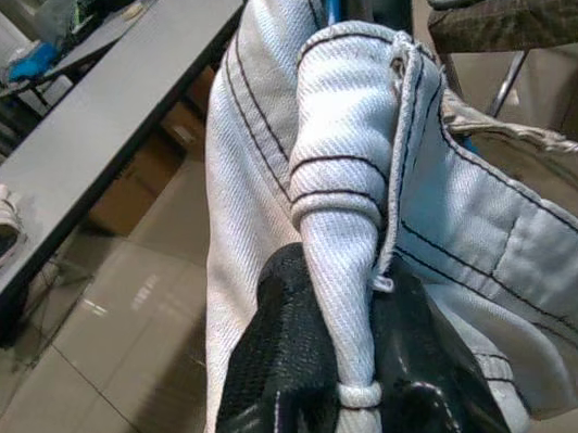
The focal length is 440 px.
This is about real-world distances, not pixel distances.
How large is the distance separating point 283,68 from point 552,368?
0.347 feet

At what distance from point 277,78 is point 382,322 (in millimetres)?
67

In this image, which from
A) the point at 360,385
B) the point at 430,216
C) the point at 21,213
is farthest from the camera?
the point at 21,213

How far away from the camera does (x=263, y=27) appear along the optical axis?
0.108 metres

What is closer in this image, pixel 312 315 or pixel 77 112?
pixel 312 315

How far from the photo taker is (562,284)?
0.110 metres

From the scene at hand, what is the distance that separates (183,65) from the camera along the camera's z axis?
29.66 inches

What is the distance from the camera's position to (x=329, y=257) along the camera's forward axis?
2.55 inches

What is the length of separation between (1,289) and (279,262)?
0.645m

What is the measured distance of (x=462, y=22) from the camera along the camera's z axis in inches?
37.55

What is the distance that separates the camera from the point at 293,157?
0.073 metres

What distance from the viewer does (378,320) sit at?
0.212 ft

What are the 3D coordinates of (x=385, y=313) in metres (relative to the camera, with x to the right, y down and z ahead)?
(0.014, 0.014, 0.065)

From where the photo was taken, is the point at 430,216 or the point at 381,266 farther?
the point at 430,216

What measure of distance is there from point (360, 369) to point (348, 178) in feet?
0.092

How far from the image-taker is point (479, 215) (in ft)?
0.329

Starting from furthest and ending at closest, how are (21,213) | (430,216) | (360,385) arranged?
(21,213), (430,216), (360,385)

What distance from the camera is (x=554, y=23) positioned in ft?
2.819

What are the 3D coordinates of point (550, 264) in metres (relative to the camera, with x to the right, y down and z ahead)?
(0.065, 0.012, 0.107)

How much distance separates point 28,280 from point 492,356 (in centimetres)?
65.5

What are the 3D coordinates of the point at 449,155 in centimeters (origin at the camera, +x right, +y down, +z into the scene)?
(3.5, -1.3, 9.5)

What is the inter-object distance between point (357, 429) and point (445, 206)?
0.188 feet

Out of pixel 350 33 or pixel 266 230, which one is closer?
pixel 350 33
